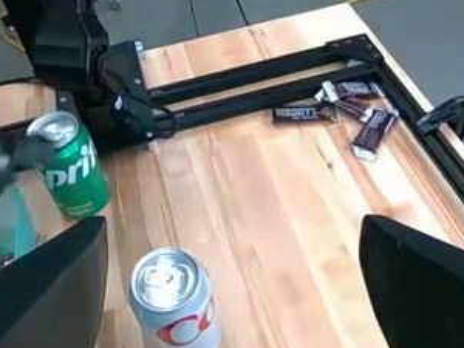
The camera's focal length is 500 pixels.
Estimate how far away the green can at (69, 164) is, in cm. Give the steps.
Actual size ~ 6.2 cm
Edge pixels: (42, 175), (98, 153)
Size in the image = sqrt((98 - 42)**2 + (175 - 153)**2) = 60 px
Depth = focal length * actual size / size in the image = 500 * 6.2 / 60 = 51.7 cm
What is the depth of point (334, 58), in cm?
69.8
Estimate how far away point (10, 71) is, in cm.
217.5
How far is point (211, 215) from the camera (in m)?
0.57
